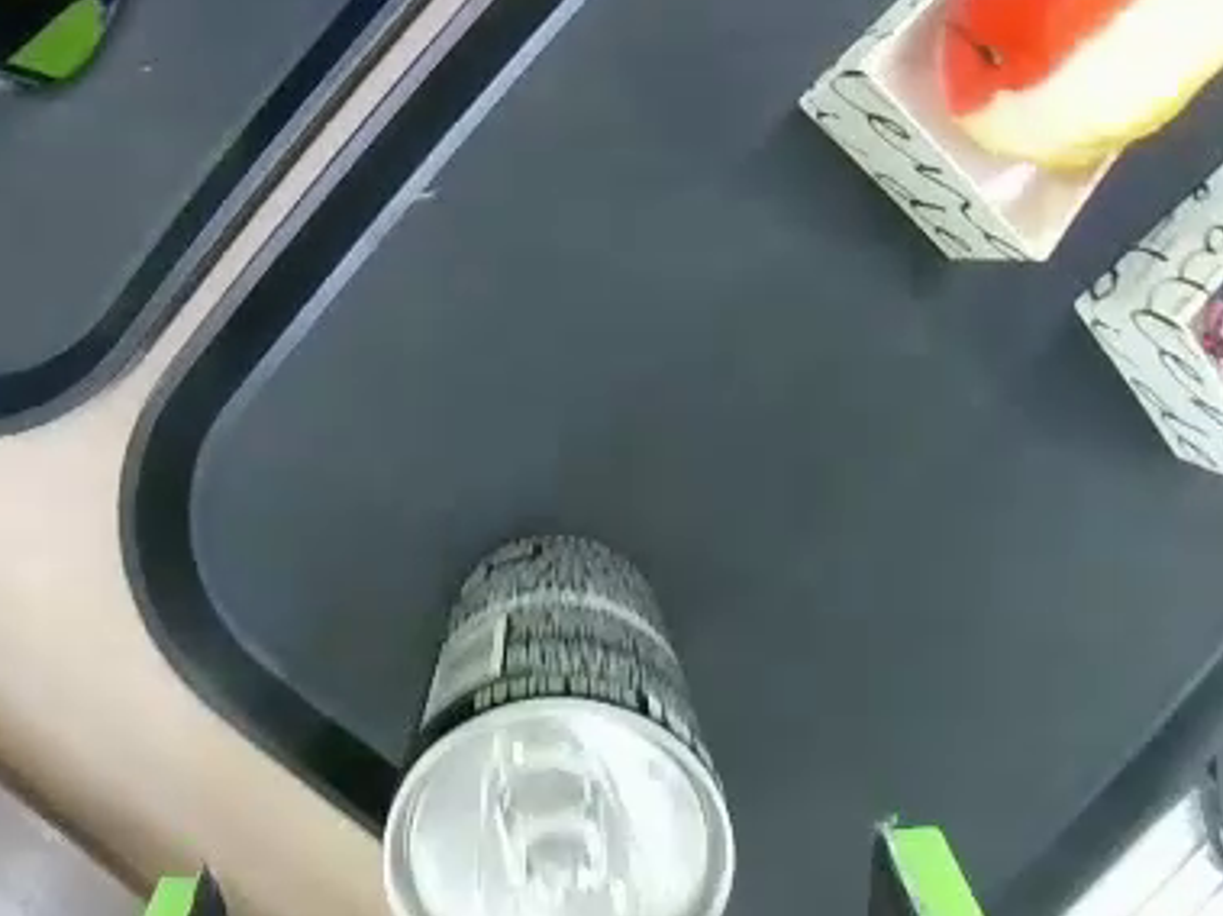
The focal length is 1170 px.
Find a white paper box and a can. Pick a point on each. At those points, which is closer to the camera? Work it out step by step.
White paper box: pixel (982, 204), depth: about 19.9 cm
Can: pixel (559, 846), depth: about 16.8 cm
Depths: 16.8 < 19.9
Answer: can
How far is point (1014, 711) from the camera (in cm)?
28.2
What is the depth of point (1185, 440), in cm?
24.9
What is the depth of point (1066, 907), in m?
0.287
